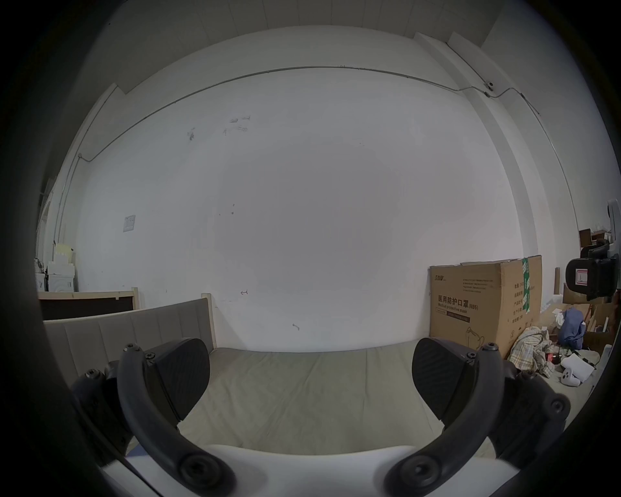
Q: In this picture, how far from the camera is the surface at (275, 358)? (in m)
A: 0.90m
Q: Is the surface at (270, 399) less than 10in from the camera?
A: no
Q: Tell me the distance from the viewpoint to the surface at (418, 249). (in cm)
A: 95cm
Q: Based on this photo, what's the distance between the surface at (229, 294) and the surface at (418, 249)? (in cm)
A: 114cm
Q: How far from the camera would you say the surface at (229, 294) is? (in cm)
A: 101cm
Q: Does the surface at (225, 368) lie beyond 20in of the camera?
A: yes
